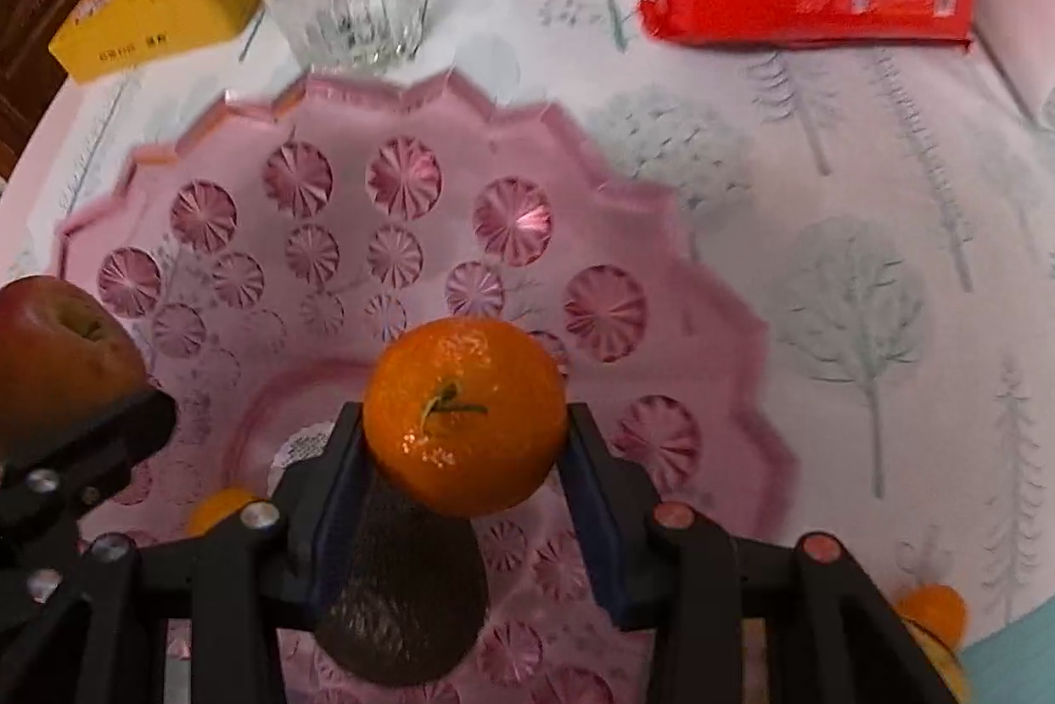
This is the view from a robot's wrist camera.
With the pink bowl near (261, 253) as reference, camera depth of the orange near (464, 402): closer.
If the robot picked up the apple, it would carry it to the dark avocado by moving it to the right in the frame.
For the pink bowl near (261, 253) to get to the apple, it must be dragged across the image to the left.
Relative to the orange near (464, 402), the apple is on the left in the image.
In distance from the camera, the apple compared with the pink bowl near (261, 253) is closer.
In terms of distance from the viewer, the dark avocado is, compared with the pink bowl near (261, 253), closer.
